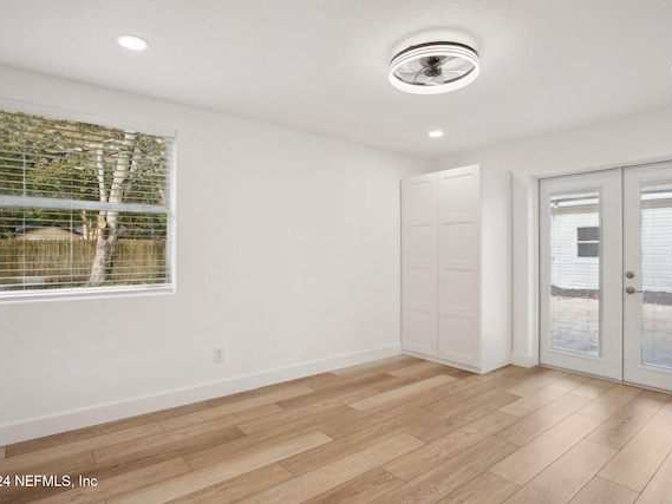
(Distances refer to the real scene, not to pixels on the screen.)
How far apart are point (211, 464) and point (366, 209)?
2.96 m

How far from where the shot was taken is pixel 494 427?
2.71 metres

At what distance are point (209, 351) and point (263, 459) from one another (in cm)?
125

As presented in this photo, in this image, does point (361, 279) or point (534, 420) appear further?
point (361, 279)

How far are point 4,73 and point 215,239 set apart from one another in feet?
5.65

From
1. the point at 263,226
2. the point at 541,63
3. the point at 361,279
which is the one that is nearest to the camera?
the point at 541,63

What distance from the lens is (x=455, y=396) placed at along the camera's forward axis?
10.9ft

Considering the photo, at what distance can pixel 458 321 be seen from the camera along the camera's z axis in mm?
4103

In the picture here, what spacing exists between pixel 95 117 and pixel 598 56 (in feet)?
11.2

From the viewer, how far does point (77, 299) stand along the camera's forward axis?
9.13ft

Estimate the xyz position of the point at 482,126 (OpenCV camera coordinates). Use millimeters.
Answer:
(1418, -1209, 3735)

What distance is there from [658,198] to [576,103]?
1.21 m

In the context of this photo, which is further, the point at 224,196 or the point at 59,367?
the point at 224,196

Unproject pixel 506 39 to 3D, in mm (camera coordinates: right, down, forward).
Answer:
(963, -1201, 2183)

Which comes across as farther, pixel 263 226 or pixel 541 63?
pixel 263 226

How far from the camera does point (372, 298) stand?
448 cm

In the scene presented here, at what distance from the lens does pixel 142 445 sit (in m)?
2.51

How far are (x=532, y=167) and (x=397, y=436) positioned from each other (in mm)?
3091

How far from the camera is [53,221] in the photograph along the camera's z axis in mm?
2806

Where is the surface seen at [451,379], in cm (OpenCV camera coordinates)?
(113, 124, 377)

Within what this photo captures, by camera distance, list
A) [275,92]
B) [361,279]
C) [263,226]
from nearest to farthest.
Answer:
[275,92] < [263,226] < [361,279]

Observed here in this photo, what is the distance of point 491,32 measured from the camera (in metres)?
2.12

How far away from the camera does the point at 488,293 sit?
13.0ft
